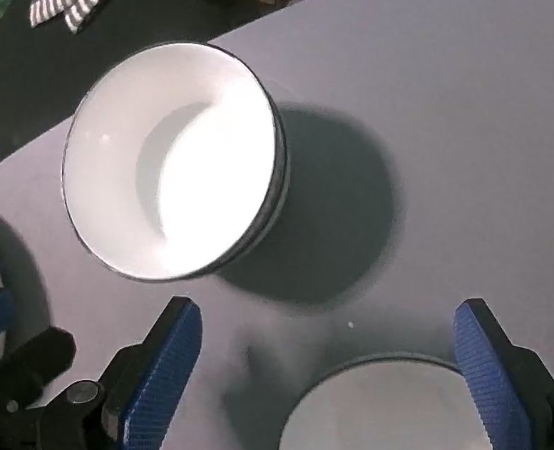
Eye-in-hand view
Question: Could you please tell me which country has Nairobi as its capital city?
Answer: Nairobi is the capital city of Kenya.

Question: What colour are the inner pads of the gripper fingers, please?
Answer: Blue

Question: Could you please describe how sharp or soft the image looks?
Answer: The image looks rather soft and slightly grainy, with little fine detail.

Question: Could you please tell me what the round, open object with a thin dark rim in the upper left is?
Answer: It looks like a white cup or bowl with a dark rim, seen from above.

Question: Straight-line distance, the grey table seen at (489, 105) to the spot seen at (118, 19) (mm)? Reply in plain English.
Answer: Measured point to point, the grey table seen at (489, 105) and the spot seen at (118, 19) are 541 mm apart.

